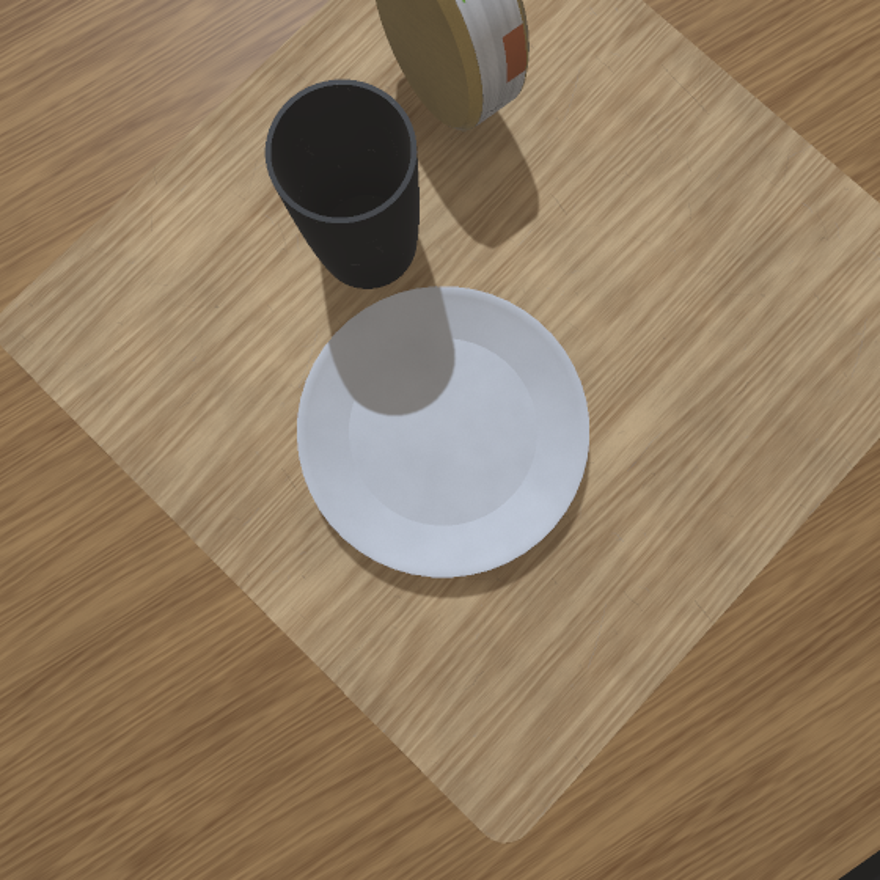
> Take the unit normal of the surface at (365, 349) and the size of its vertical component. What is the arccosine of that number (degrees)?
23°.
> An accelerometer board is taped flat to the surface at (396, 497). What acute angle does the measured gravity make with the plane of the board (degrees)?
90°.
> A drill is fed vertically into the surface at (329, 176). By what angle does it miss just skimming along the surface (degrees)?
3°.
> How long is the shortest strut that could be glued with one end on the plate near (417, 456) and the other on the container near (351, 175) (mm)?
10 millimetres.
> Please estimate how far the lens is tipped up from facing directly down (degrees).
5°.
